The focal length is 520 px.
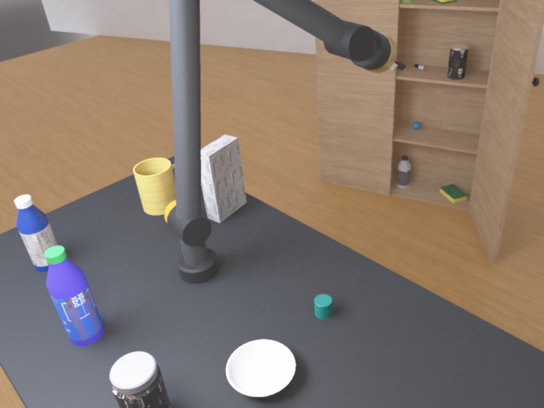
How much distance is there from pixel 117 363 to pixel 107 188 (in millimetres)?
712

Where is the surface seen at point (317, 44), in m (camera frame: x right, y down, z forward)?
(0.193, -0.670, 2.169)

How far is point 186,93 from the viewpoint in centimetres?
82.3

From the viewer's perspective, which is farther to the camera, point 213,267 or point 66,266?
point 213,267

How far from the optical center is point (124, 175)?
9.096 feet

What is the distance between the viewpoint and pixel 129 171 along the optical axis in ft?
9.187

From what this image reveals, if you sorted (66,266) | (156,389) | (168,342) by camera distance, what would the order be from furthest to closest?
(168,342), (66,266), (156,389)

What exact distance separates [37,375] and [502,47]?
1.697m

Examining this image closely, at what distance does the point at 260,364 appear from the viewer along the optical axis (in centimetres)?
81.5

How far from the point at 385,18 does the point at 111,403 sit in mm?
1700

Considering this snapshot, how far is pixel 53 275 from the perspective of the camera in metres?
0.811

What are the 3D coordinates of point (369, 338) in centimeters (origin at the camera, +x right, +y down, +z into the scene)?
(16.0, 22.0, 84.6)

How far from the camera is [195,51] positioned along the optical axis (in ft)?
2.623

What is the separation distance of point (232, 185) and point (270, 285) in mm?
281

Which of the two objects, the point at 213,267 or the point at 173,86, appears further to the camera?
the point at 213,267

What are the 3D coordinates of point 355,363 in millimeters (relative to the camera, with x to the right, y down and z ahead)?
(130, 249, 806)

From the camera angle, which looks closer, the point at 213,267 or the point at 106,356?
the point at 106,356

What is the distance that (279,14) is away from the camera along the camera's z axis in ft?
2.706

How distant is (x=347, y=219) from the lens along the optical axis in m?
2.256

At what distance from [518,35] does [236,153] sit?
3.461 ft

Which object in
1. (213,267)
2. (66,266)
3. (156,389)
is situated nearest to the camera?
(156,389)

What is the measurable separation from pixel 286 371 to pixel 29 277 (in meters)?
0.589

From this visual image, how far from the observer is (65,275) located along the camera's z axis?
814 mm
